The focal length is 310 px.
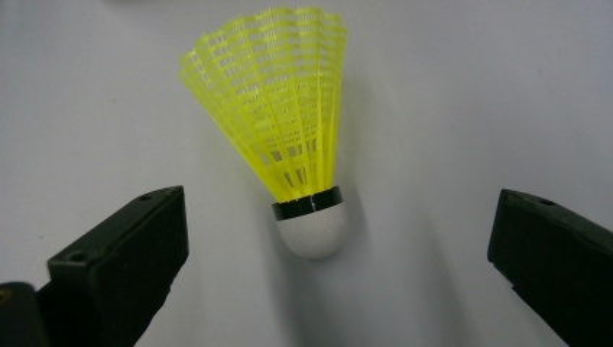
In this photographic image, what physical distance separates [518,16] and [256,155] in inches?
5.72

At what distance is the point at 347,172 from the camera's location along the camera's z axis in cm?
13.7

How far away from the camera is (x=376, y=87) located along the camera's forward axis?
5.83 inches

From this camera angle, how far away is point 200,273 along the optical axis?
0.130m

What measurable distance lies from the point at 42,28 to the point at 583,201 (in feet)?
0.939

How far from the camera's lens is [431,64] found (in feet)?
0.489

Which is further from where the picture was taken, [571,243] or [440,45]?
[440,45]

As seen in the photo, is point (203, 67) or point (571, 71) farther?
point (571, 71)

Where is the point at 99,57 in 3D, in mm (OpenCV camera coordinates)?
(-113, -64, 171)

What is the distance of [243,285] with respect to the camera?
12.7 cm

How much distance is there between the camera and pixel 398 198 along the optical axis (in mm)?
132

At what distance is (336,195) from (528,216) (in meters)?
0.062

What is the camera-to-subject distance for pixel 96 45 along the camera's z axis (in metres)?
0.173

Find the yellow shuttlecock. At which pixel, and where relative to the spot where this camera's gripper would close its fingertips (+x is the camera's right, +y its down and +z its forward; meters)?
[289, 136], offset (-0.015, -0.022, 0.001)

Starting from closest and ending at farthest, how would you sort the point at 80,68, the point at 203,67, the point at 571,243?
the point at 571,243, the point at 203,67, the point at 80,68

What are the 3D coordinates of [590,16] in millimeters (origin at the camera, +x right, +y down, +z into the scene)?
(135, -75, 148)

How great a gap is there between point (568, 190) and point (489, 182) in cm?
3.0

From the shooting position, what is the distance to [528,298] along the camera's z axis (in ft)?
0.253
